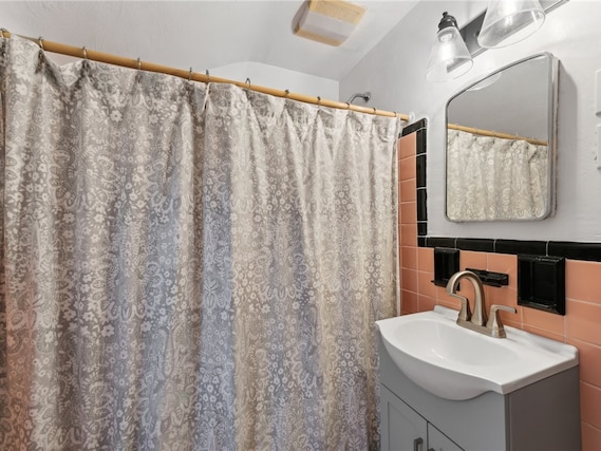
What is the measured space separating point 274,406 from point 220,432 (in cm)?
23

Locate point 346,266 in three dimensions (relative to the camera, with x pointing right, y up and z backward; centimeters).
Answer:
(23, -20, -139)

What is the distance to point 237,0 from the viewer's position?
4.22 feet

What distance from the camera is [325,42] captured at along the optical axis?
4.95 feet

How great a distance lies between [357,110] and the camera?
144 centimetres

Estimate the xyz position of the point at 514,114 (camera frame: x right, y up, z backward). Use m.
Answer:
(0.77, 0.40, -0.98)

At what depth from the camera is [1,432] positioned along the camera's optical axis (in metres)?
0.95

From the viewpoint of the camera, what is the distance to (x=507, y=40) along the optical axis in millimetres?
992

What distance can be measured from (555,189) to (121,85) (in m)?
1.54

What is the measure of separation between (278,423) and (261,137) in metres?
1.25

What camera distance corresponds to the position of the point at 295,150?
1.28 metres

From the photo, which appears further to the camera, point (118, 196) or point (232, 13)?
point (232, 13)

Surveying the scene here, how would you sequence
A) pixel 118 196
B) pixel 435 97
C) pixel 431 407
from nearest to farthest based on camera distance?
1. pixel 431 407
2. pixel 118 196
3. pixel 435 97

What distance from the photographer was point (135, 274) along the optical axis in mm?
1067

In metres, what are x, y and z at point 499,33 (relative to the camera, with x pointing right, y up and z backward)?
(0.71, 0.69, -0.99)

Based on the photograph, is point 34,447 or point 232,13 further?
point 232,13

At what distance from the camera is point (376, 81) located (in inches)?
68.0

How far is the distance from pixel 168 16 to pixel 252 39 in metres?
0.51

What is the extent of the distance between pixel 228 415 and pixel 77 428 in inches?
20.3

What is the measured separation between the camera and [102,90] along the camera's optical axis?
105 cm

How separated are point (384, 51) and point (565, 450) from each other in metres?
1.89

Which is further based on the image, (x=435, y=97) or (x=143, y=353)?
(x=435, y=97)

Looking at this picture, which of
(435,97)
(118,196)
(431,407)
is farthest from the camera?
(435,97)
